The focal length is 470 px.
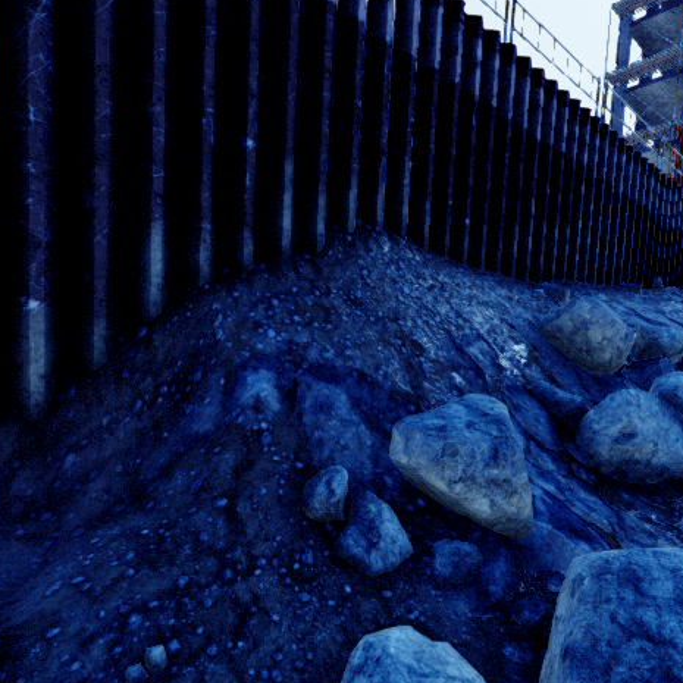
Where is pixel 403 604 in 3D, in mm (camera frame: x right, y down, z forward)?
(386, 1640, 2755)

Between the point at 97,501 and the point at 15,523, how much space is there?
0.61m

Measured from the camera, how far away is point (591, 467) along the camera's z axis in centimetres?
460

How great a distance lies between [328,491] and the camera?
3.21 metres

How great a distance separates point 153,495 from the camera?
3.58 m

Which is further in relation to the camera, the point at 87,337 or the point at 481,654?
the point at 87,337

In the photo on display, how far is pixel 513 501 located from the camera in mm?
2992

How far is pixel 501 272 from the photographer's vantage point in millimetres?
8963

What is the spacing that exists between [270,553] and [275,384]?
1678mm

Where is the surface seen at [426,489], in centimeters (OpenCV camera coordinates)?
(66, 116, 351)

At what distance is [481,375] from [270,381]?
2.41 m

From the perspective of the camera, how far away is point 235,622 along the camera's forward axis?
257 centimetres

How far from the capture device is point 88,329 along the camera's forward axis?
15.1 ft

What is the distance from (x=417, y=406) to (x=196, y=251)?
2.88 meters

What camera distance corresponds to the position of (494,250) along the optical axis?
865cm

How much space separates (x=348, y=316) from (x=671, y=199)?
13.9 meters

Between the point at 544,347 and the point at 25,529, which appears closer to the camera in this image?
the point at 25,529

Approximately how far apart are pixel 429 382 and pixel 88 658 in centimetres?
360

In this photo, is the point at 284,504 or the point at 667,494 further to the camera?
the point at 667,494

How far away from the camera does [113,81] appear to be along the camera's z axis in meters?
4.81

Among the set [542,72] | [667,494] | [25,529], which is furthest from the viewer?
[542,72]

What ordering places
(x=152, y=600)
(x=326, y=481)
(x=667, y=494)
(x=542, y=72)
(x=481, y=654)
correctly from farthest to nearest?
(x=542, y=72)
(x=667, y=494)
(x=326, y=481)
(x=152, y=600)
(x=481, y=654)

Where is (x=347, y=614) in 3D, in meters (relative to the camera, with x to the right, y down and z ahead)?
(0.04, 1.64, 2.66)
